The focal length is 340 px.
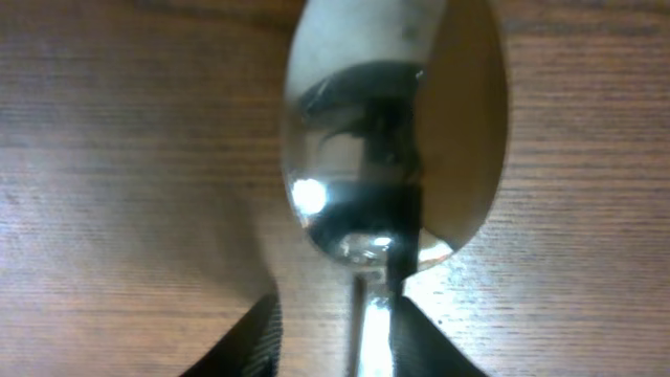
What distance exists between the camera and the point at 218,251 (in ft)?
0.296

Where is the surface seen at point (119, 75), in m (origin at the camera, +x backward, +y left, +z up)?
(-0.070, 0.044, 0.023)

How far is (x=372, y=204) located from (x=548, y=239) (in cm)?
5.0

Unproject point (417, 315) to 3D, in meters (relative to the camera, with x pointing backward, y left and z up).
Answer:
(-0.077, -0.019, -0.029)

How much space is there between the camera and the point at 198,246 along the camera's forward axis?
89 millimetres

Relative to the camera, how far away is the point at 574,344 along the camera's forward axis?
10.6 centimetres

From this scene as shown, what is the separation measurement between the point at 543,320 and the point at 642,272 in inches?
1.13

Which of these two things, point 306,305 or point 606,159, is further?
point 306,305

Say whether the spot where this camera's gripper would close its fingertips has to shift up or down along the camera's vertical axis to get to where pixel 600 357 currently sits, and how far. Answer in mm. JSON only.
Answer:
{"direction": "down", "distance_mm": 20}

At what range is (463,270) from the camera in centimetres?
9.2

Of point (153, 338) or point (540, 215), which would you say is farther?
point (153, 338)

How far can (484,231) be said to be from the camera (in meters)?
0.086

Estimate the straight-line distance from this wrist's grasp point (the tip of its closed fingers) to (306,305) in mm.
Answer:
8

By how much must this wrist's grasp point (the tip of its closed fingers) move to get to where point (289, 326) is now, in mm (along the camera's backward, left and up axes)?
(-8, 13, -7)

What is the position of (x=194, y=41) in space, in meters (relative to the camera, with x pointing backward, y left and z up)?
(-0.067, 0.027, 0.029)

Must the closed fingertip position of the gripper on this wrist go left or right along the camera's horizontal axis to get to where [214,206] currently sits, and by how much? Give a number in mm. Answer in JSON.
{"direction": "left", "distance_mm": 29}

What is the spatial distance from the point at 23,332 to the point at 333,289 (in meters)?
0.098

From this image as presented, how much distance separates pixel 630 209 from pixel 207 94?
104mm

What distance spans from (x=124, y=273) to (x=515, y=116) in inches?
4.22

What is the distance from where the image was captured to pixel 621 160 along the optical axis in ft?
0.253

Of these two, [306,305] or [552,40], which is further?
[306,305]

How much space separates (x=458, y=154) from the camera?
7.4cm

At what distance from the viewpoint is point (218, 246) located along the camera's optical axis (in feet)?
0.293

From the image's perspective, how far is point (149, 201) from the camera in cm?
8.3
